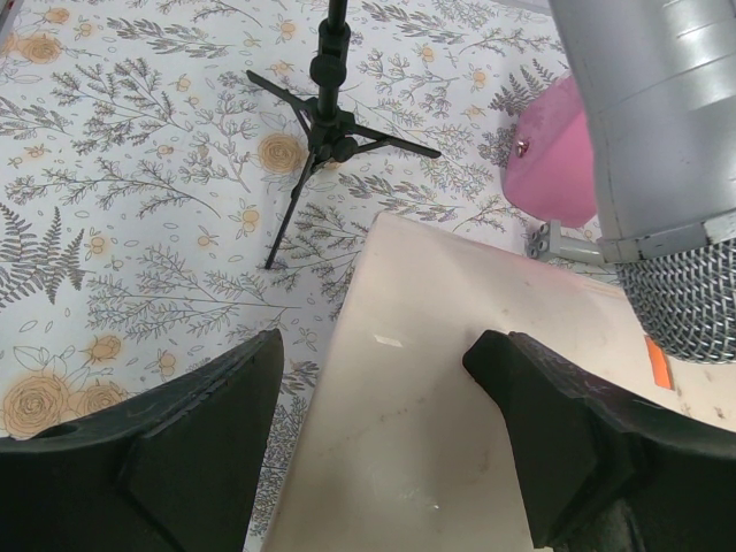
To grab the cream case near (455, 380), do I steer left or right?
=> Right.
